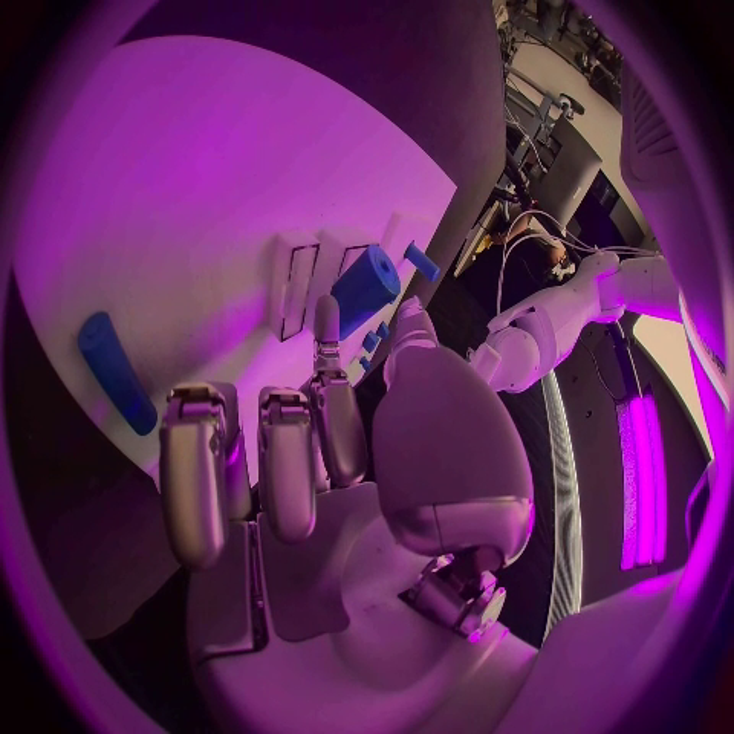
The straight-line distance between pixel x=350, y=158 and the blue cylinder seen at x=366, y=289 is 0.063 m.
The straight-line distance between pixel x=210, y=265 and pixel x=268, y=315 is 0.052 m.
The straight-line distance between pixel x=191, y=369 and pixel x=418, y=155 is 0.204 m.
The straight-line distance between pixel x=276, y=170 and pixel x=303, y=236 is 0.033 m.
